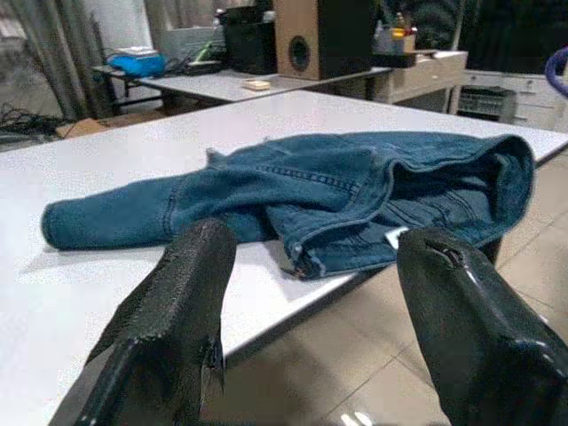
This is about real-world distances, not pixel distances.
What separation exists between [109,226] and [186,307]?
0.304 m

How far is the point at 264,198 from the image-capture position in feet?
1.079

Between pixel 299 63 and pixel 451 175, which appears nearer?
pixel 451 175

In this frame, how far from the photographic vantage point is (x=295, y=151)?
16.45 inches

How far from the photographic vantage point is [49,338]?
256 mm

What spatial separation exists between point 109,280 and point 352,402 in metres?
0.819

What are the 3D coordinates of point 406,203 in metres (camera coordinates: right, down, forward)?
(0.121, -0.009, 0.358)

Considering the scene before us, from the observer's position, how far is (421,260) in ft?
0.278

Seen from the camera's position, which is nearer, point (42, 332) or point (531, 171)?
point (42, 332)

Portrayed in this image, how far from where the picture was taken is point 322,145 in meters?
0.420

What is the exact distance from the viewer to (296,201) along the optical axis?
0.332m

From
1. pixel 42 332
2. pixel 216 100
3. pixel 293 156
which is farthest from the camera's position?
pixel 216 100

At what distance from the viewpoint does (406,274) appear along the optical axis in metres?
0.094

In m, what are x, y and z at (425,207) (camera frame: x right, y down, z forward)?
(0.141, -0.005, 0.360)

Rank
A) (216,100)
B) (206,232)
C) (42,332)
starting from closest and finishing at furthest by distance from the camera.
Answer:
(206,232)
(42,332)
(216,100)

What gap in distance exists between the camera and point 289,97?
0.956 meters

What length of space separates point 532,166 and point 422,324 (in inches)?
15.12

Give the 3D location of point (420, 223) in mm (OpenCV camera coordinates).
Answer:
(131, 11, 347)

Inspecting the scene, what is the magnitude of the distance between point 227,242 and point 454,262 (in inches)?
2.23

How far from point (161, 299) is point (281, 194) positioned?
0.270 meters

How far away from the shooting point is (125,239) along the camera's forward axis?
330mm

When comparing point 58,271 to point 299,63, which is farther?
point 299,63

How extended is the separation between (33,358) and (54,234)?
0.400 ft
